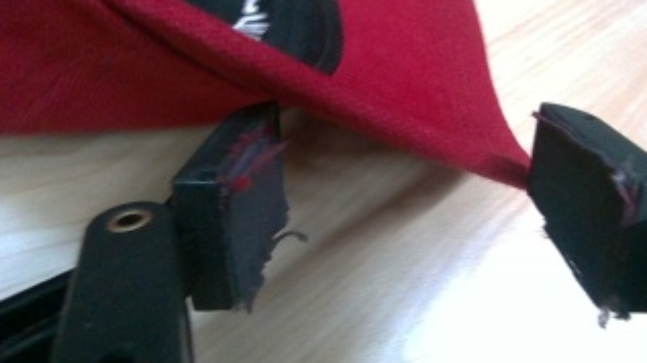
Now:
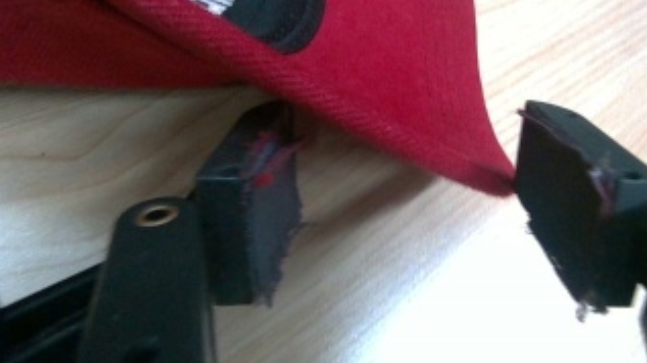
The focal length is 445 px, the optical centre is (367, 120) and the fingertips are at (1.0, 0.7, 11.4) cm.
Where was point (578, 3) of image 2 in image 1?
out of view
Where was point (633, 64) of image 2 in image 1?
[604, 37]
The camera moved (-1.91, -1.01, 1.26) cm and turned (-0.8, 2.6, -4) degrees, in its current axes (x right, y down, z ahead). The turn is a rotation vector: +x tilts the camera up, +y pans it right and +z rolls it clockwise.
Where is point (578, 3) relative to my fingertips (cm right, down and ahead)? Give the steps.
Same point in image 1: out of view, so can't triangulate
Depth by eye ~ 23.6 cm
Right of the camera = (x - centre x) * depth / focal length = (578 - 367) * 23.6 / 445 = 11.2 cm
Down from the camera = (y - centre y) * depth / focal length = (3 - 120) * 23.6 / 445 = -6.2 cm
Offset = (right, down, depth) - fingertips = (11.2, -6.2, 23.6) - (1.0, 0.7, 11.4) = (10.2, -6.9, 12.2) cm
If I closed now, would that point be between the fingertips? no
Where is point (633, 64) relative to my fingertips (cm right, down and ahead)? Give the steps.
Same point in image 1: (604, 37)
Lens distortion: small
Corrected for the turn = (604, 37) rotated by (0.8, -2.6, 4) degrees = (584, 48)
Disparity in x = 584 - 633 = -49 px
Pixels from centre = 584 - 367 = 217 px
Depth = (focal length * move right - pixels from centre * move ahead) / disparity = (445 * (-1.91) - 217 * 1.26) / (-49) = (-849.95 - 273.42) / (-49) = -1123.37 / (-49) = 22.9 cm
Right of the camera = (x - centre x) * depth / focal length = (633 - 367) * 22.9 / 445 = 13.7 cm
Down from the camera = (y - centre y) * depth / focal length = (64 - 120) * 22.9 / 445 = -2.9 cm
Offset = (right, down, depth) - fingertips = (13.7, -2.9, 22.9) - (1.0, 0.7, 11.4) = (12.7, -3.6, 11.5) cm
If I closed now, would that point be between the fingertips? no
